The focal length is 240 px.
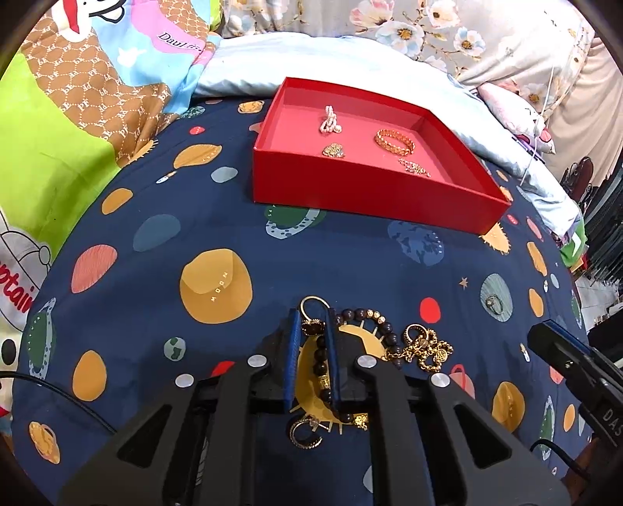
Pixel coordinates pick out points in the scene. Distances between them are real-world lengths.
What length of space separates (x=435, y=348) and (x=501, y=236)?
191mm

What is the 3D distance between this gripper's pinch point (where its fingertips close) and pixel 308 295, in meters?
0.017

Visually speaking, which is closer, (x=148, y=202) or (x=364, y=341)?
(x=364, y=341)

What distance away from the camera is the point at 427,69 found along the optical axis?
0.756 metres

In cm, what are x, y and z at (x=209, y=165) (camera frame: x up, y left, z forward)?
(8.5, 9.9, 20.5)

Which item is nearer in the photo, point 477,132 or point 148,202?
point 148,202

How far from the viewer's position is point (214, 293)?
13.5 cm

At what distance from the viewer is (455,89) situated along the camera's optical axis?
29.75 inches

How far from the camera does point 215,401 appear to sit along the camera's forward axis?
60 mm

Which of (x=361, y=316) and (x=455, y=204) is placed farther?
(x=455, y=204)

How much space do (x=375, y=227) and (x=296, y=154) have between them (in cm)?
8.4

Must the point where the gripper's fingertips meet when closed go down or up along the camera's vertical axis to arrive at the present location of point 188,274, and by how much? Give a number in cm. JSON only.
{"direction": "up", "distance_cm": 2.1}

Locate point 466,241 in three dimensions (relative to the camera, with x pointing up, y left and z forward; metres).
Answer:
(0.011, -0.151, 0.200)

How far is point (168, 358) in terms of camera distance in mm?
106

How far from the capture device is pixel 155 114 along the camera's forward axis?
222mm

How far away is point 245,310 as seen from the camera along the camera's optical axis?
134mm

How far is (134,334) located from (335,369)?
4.67 inches

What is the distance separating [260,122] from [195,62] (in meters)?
0.229

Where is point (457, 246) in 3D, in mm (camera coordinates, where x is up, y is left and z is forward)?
(6, -134, 192)

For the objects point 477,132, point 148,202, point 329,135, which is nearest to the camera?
point 148,202

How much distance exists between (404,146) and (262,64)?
315 millimetres

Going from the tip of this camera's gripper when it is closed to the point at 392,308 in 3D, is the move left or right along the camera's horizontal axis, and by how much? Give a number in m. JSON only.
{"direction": "right", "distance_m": 0.054}

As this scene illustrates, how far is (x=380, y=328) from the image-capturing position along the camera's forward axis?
0.141 metres

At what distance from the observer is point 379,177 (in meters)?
0.159

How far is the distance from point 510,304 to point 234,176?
28.7 centimetres

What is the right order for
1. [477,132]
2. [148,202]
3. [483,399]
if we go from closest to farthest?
[483,399], [148,202], [477,132]

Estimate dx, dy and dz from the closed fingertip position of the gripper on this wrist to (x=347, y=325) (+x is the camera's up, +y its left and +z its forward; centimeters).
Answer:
(-0.9, -2.1, 0.9)
